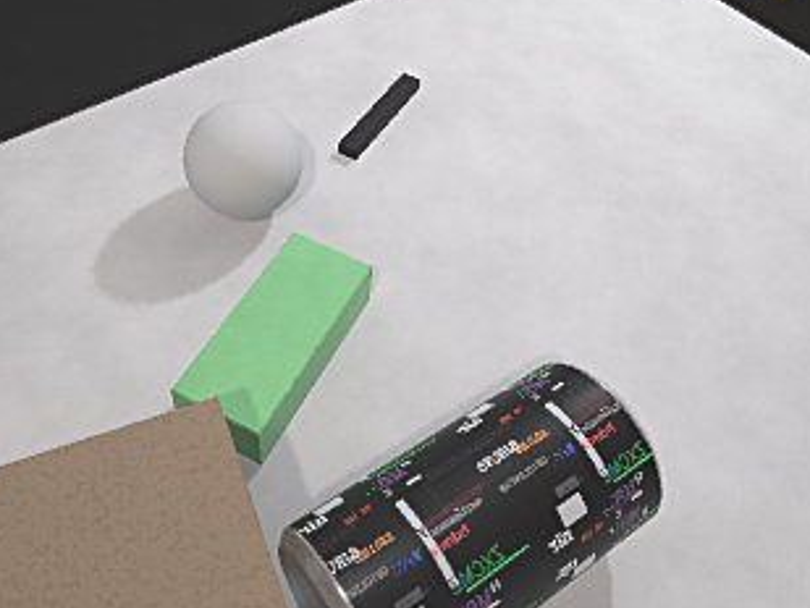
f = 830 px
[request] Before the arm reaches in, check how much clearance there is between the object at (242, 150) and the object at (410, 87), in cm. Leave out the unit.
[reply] 3.3
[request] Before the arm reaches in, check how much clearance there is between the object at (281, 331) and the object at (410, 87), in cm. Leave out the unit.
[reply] 7.8
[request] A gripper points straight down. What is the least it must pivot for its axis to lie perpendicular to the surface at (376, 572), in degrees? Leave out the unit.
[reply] 4
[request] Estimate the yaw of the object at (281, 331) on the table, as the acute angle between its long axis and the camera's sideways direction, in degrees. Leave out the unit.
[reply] 64
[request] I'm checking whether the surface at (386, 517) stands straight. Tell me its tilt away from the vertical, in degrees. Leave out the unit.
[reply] 72
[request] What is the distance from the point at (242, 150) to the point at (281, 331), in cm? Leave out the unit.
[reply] 8.6
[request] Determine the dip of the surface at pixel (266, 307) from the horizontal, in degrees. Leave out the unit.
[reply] 0
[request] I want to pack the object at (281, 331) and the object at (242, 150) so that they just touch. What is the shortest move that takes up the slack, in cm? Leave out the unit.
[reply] 2.1
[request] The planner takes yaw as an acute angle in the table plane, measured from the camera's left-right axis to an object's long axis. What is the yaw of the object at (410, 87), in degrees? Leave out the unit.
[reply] 61
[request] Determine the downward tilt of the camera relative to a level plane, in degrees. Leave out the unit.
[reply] 54
